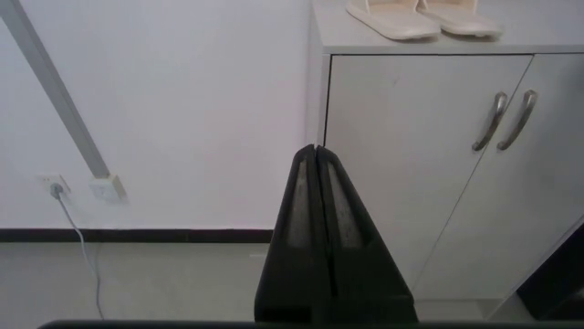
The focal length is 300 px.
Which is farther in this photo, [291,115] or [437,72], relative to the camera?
[291,115]

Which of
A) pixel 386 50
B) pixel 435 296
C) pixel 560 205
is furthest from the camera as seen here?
pixel 435 296

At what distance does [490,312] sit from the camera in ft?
2.524

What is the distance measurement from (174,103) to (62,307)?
668 mm

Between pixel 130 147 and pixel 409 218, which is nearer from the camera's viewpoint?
pixel 409 218

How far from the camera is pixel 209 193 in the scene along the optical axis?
0.826 meters

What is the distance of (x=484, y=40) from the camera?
34.7 cm

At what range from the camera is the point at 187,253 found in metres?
0.924

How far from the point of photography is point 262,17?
1.826 feet

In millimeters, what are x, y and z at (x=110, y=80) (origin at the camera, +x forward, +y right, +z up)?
(623, -380, 187)

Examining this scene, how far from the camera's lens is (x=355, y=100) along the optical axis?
1.218ft

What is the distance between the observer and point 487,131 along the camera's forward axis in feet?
1.300

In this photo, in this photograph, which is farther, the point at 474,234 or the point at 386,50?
the point at 474,234

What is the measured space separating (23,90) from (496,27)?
861mm

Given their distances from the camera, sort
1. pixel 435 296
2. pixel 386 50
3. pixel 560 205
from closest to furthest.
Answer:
1. pixel 386 50
2. pixel 560 205
3. pixel 435 296

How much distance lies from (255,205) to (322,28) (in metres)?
0.576

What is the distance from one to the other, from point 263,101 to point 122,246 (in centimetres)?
67.2

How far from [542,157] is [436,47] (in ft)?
0.905

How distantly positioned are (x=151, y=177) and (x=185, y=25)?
1.346 ft

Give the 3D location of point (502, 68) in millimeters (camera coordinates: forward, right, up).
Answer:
(355, 258, 122)

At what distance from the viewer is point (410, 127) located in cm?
40.0

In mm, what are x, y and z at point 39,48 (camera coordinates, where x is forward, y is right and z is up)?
(575, -491, 236)

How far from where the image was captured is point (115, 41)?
1.889 ft
